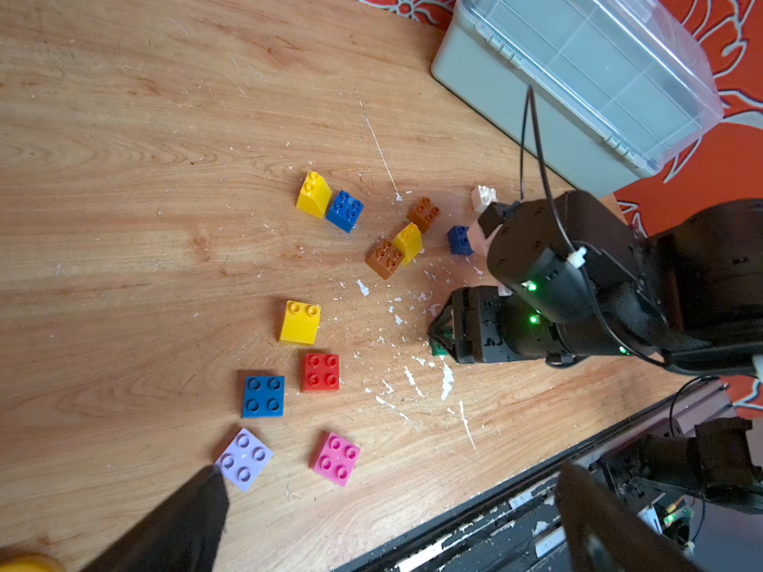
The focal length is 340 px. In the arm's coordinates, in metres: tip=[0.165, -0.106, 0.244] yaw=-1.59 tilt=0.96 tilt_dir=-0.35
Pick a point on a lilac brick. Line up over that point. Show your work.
Lilac brick: pixel (244, 458)
Spot straight below the gripper: (274, 459)
Gap right in the picture ≈ -0.025 m
Gap up in the picture ≈ 0.001 m
Picture right, in the arm's axes = (cos(yaw), sin(yaw)) = (cos(-1.59), sin(-1.59)) = (-0.019, -1.000)
Picture up, in the arm's axes = (-sin(yaw), cos(yaw)) = (1.000, -0.019)
Move = gap right × picture right + gap up × picture up = -0.025 × (-0.019, -1.000) + 0.001 × (1.000, -0.019) = (0.001, 0.025) m
Goal = tip + move = (0.165, -0.106) + (0.001, 0.025) = (0.166, -0.081) m
Length of the move = √(0.001² + 0.025²) = 0.025 m
Lined up before moving (within 0.02 m)? 0.025 ≥ 0.02, so no
